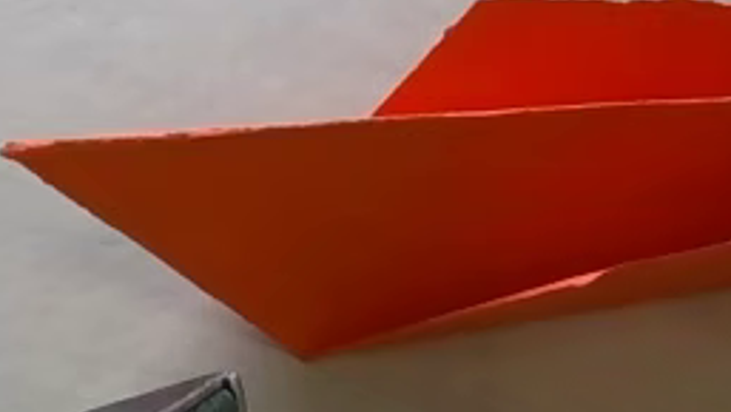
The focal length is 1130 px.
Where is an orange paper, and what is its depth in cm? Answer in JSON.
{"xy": [584, 152], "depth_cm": 15.7}
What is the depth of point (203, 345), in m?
0.172
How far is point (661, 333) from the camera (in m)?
0.193
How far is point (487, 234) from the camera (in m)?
0.166
